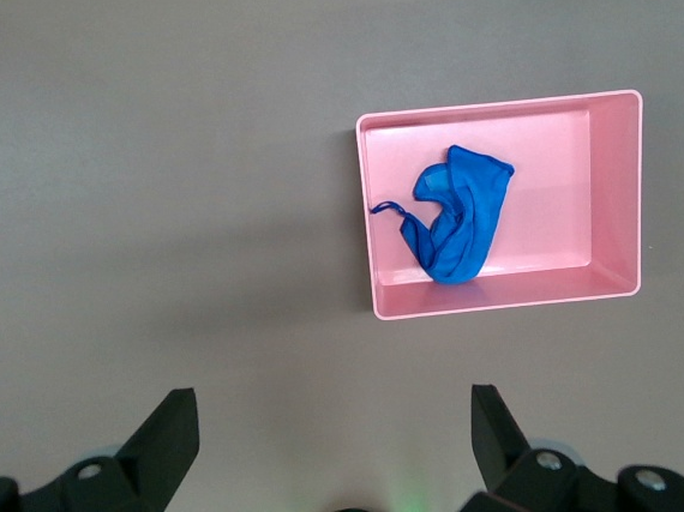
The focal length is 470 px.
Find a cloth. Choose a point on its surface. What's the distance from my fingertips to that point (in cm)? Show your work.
Where the fingertips would meet: pixel (334, 395), depth ≈ 16.4 cm
Cloth: pixel (451, 248), depth ≈ 61.3 cm
Forward = object depth - fingertip depth = 61.3 - 16.4 = 44.9 cm
Right of the fingertips ≈ 12.5 cm
Down from the fingertips ≈ -3.0 cm
Straight-line distance = √(forward² + right² + down²) = √(44.9² + 12.5² + (-3.0)²) = 46.7 cm
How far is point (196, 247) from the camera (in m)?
0.639
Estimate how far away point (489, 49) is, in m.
0.593
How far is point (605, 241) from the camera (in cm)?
60.9
